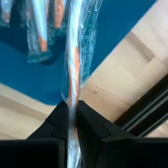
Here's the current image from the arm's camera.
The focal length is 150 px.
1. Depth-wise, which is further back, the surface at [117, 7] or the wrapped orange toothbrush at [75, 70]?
It would be the surface at [117, 7].
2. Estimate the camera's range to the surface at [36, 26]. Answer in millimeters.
133 millimeters or so.
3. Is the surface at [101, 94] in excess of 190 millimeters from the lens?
yes
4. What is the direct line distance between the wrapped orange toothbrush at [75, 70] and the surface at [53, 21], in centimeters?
Somewhere around 8.0 centimeters.
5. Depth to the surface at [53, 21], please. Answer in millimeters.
149 millimeters from the camera.
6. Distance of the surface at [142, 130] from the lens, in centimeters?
31.7 centimeters from the camera.
